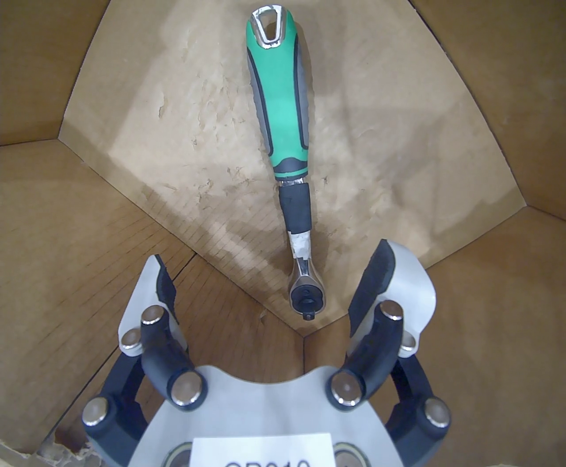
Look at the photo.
Report the depth value at the spot at (200, 122). Tell me briefly.
About 0.142 m.
Length of the straight line joining the spot at (406, 93) and the spot at (214, 73)? Tell me briefly.
approx 0.118 m
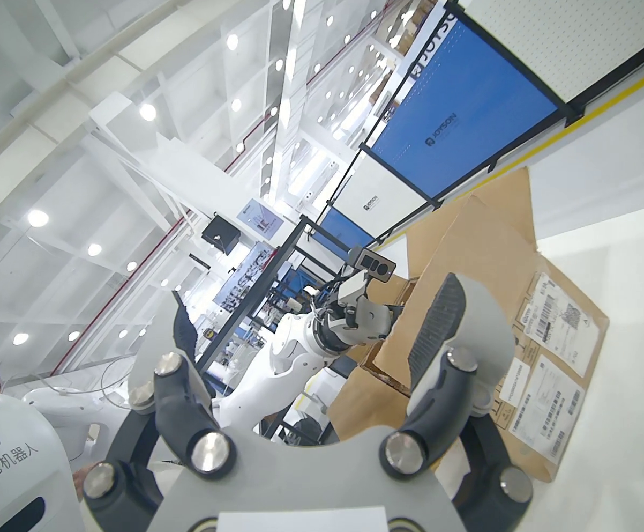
Report the depth value at the spot at (348, 329). Tell me briefly.
About 0.308 m.
Length of the straight line joining the spot at (348, 329) and the spot at (529, 210)? Tell me briefly.
approx 0.287 m
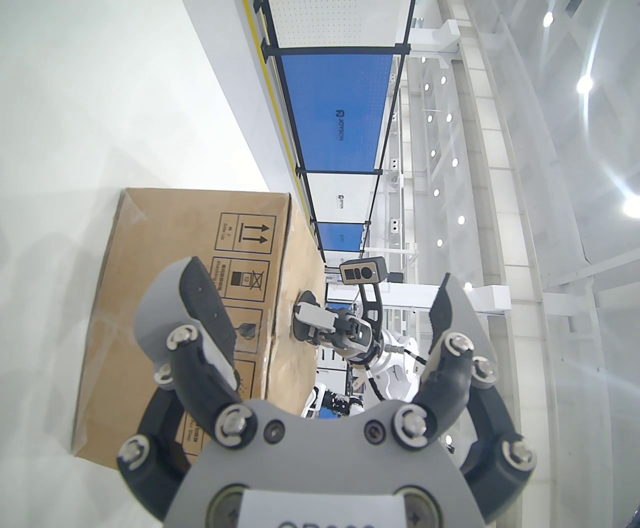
Report the depth value at the spot at (315, 105). Tell me briefly.
About 2.289 m.
Length of the straight line joining the spot at (90, 89) and the spot at (315, 105)? Tell me briefly.
approx 2.540 m
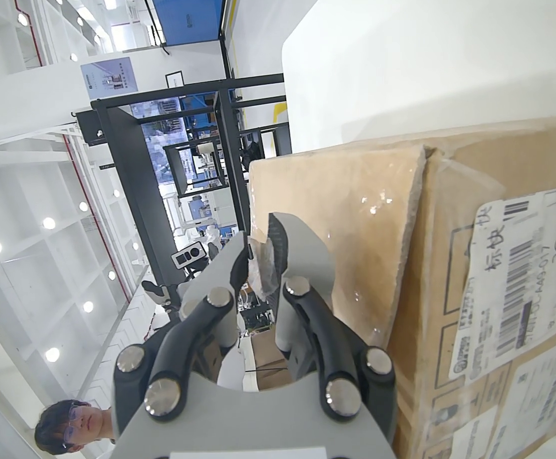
Report the depth value at the spot at (381, 3). Tell me briefly.
About 0.245 m.
Length of the straight line joining the spot at (366, 455) and the spot at (439, 88)? Tell me briefly.
approx 0.277 m
